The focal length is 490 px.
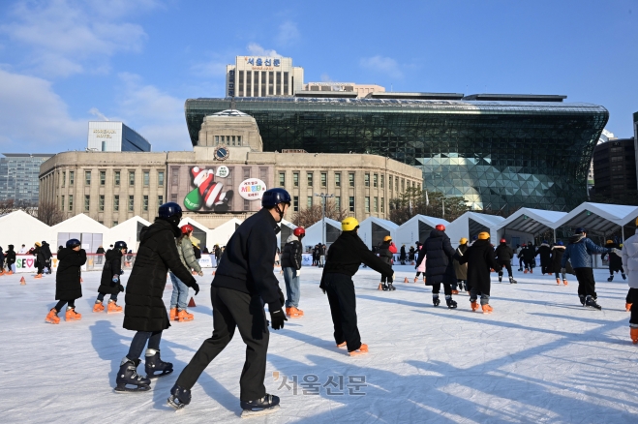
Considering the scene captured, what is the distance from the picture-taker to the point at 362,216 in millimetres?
68181

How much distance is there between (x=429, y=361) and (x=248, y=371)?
2.55m

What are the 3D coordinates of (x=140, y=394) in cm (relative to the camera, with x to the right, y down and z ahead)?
(-155, 159, 427)

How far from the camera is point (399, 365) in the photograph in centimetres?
530

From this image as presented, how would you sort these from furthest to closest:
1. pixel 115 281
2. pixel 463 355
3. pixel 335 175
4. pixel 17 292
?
1. pixel 335 175
2. pixel 17 292
3. pixel 115 281
4. pixel 463 355

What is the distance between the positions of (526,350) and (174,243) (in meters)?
4.40

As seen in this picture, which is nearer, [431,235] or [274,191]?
[274,191]

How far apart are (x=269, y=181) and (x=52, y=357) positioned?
199ft

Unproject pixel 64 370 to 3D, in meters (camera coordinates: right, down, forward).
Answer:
(-2.71, 1.68, 5.23)

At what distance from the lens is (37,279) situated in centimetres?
2209

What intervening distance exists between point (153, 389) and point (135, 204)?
68.0 m

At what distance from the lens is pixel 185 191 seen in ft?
212

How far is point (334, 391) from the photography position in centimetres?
431

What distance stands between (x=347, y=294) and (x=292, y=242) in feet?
13.3

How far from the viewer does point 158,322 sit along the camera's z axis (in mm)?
4501

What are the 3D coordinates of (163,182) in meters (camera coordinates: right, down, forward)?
(-21.54, -4.08, 67.96)

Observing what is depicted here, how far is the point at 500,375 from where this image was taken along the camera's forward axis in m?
4.84

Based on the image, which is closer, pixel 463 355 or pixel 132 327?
pixel 132 327

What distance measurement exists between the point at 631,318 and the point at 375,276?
17.4 metres

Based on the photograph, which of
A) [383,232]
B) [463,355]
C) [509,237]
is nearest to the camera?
[463,355]

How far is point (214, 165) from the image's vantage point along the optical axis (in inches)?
2545

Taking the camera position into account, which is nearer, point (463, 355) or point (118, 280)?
point (463, 355)

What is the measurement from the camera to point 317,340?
22.8ft
